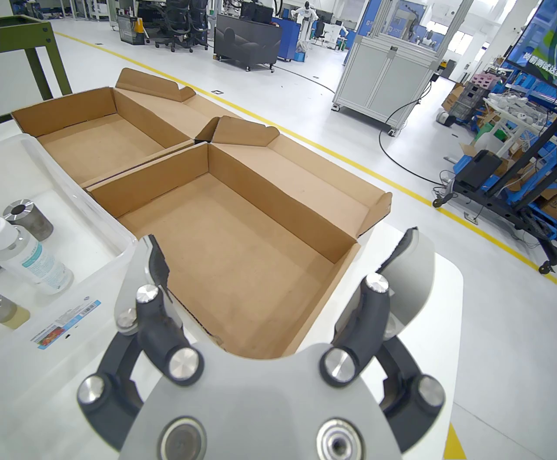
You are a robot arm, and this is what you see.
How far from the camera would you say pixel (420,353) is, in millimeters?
292
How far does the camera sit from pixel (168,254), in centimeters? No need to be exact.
31
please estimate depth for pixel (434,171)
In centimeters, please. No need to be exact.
211
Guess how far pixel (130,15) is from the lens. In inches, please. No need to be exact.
120
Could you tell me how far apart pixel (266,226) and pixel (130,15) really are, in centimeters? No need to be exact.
485
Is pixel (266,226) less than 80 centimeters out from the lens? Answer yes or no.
Yes
